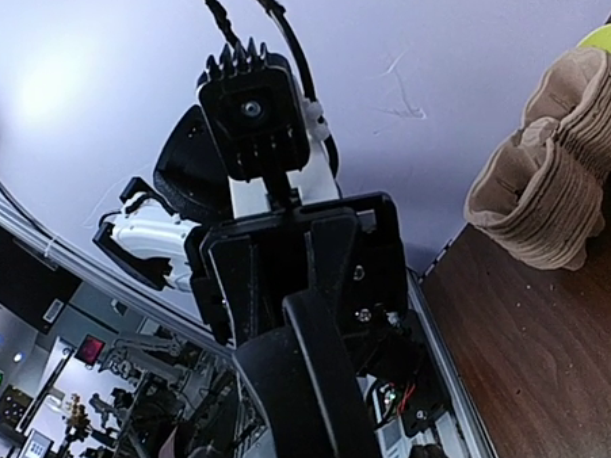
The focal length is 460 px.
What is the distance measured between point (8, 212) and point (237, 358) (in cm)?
77.8

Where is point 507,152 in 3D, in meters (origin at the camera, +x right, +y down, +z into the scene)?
(0.201, -0.076, 0.425)

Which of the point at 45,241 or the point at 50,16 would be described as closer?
the point at 50,16

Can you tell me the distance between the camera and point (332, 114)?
0.654 meters

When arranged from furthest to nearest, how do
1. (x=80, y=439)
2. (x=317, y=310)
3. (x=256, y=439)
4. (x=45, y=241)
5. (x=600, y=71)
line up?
(x=80, y=439) > (x=256, y=439) > (x=45, y=241) > (x=600, y=71) > (x=317, y=310)

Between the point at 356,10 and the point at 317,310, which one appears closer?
the point at 317,310

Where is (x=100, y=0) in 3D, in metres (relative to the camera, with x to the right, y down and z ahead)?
(-0.299, -0.331, 0.567)

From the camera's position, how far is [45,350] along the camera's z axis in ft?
12.387

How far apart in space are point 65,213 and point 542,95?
716mm

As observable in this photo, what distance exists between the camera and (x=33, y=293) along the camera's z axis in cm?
76.8

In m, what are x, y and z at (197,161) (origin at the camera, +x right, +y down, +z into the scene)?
(-0.065, -0.040, 0.268)

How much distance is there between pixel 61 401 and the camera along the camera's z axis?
126.96 inches

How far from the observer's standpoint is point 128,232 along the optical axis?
0.460 meters

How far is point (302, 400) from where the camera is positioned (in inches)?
3.75

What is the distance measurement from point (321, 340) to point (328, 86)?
58.5 cm

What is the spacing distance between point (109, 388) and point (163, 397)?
51.0cm

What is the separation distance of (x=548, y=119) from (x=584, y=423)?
0.269 metres

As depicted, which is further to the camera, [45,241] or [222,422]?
[222,422]

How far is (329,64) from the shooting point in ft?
2.046

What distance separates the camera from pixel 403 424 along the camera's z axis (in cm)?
50.8

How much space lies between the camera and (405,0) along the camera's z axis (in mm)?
585

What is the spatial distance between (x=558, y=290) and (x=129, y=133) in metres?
0.607

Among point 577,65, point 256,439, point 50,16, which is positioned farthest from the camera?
point 256,439
